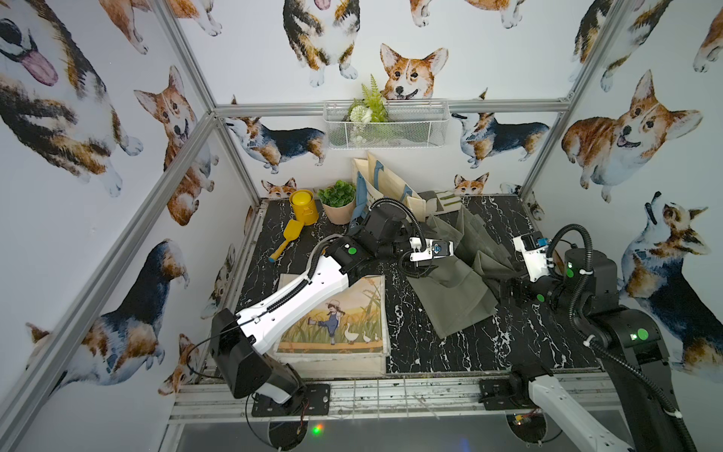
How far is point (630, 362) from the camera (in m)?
0.388
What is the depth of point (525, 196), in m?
1.259
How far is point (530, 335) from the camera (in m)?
0.866
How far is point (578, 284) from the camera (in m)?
0.464
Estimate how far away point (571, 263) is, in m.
0.465
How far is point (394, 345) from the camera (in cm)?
84.6
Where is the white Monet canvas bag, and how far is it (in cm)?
(374, 363), 79.8 cm
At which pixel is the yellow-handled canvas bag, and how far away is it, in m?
(354, 324), 0.850 m
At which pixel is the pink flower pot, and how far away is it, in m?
(334, 214), 1.077 m
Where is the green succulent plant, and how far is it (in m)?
(341, 193), 1.050 m
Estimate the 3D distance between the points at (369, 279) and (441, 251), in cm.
42.8
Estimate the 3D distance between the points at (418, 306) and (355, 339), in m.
0.235
